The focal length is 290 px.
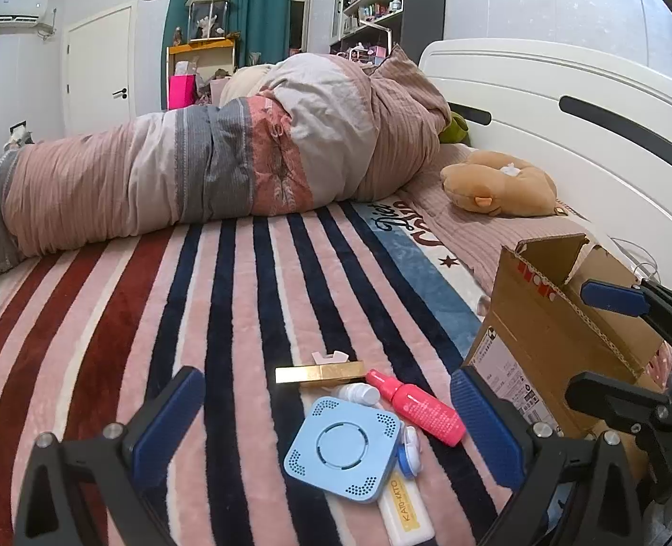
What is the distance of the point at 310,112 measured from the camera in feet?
1.608

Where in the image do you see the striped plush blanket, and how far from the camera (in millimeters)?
(234, 294), 396 millimeters

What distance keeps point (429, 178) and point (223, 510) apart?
0.749 m

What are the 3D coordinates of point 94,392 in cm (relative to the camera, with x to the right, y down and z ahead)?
(-27.0, 13.2, 22.2)

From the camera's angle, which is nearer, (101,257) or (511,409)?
(511,409)

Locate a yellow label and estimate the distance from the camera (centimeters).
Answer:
(406, 518), 16.2 centimeters

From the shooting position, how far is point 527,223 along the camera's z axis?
45.5 cm

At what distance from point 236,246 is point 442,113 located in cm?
60.7

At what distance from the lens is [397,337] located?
351mm

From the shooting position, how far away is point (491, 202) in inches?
19.24

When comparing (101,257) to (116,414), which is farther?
(101,257)

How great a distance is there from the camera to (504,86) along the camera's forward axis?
73.9 cm

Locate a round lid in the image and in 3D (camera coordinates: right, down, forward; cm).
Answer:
(342, 450), at (0.6, 13.8, 19.8)

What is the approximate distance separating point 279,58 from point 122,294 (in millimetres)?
2703

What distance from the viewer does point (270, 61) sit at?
83.92 inches

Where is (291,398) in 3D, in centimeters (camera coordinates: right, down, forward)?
(-4.4, 12.5, 27.1)

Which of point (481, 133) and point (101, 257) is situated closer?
point (101, 257)

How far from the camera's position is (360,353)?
1.076ft

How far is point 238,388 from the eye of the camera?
270 mm

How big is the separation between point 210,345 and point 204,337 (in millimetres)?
16
